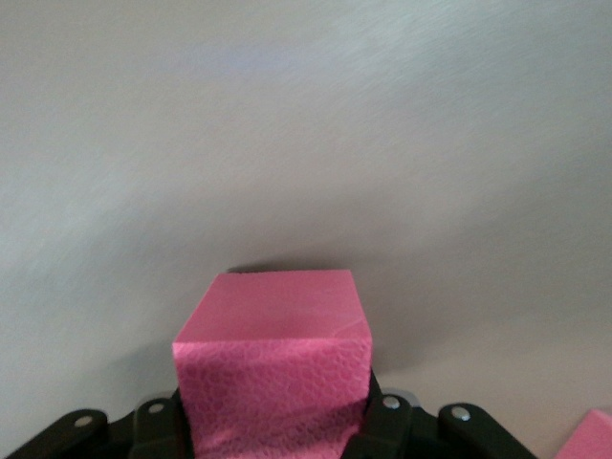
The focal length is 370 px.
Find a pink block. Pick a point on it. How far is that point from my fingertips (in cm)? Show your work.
Where the fingertips would meet: at (283, 365), depth ≈ 16.4 cm
Pink block: at (273, 349), depth ≈ 10.6 cm
Forward = object depth − fingertip depth = 10.6 − 16.4 = -5.8 cm
Right of the fingertips ≈ 0.1 cm
Down from the fingertips ≈ -2.6 cm
Total distance = √(forward² + right² + down²) = √((-5.8)² + 0.1² + (-2.6)²) = 6.4 cm
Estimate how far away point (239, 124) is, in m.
0.152
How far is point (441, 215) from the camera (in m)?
0.160
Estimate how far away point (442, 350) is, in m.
0.175
